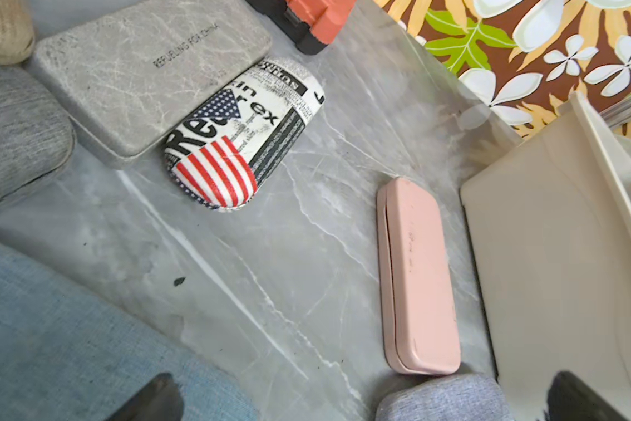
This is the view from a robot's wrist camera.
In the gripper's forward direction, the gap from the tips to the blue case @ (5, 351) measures 1.1 in.
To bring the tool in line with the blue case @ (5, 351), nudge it left.
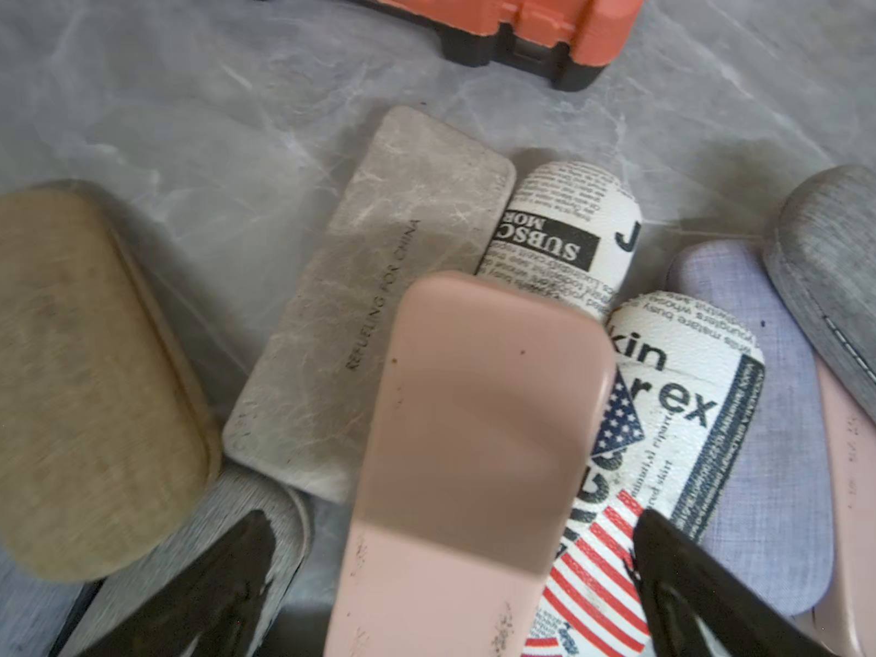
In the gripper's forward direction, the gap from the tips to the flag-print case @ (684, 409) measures 1.8 in.
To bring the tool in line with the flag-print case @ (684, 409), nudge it right.
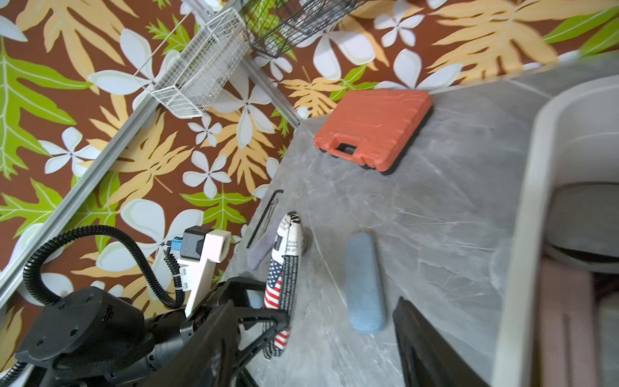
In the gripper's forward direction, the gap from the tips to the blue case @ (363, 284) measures 8.2 in.
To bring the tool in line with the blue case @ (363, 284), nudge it right.
